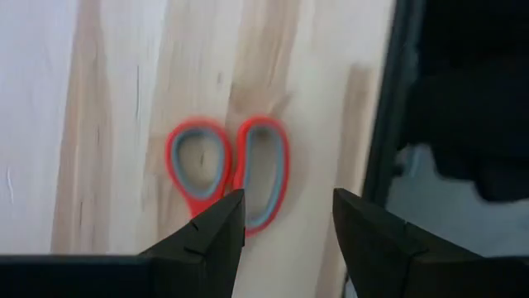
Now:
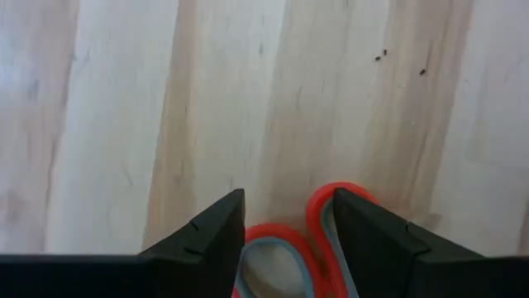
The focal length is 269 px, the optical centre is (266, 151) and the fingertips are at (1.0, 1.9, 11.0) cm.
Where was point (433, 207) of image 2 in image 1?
[287, 87]
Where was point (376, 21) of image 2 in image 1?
out of view
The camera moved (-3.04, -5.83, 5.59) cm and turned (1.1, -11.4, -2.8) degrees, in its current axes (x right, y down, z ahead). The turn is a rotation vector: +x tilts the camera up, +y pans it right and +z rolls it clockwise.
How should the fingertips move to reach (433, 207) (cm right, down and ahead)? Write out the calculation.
Same point in image 1: (287, 87)
Lens distortion: small
Corrected for the turn = (287, 87) rotated by (-1.1, 11.4, 2.8) degrees = (345, 93)
Disparity in y = 93 - 207 = -114 px
Pixels from centre = 93 - 151 = -58 px
Depth = (focal length × move down - pixels from centre × move ahead) / disparity = (269 × (-5.83) - (-58) × 5.59) / (-114) = (-1568.27 - (-324.22)) / (-114) = -1244.05 / (-114) = 10.9 cm
Right of the camera = (x - centre x) × depth / focal length = (433 - 266) × 10.9 / 269 = 6.8 cm
Down from the camera = (y - centre y) × depth / focal length = (207 - 151) × 10.9 / 269 = 2.3 cm
Offset = (right, down, depth) - fingertips = (6.8, 2.3, 10.9) - (1.0, 1.9, 11.0) = (5.8, 0.4, -0.1) cm
Would closing now pinch that exact spot? no
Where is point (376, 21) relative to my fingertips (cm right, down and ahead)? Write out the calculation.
Same point in image 1: out of view, so can't triangulate
Depth ≈ 11.2 cm
Right of the camera = (x - centre x) × depth / focal length = (376 - 266) × 11.2 / 269 = 4.6 cm
Down from the camera = (y - centre y) × depth / focal length = (21 - 151) × 11.2 / 269 = -5.4 cm
Offset = (right, down, depth) - fingertips = (4.6, -5.4, 11.2) - (1.0, 1.9, 11.0) = (3.6, -7.3, 0.2) cm
Would closing now pinch that exact spot? no
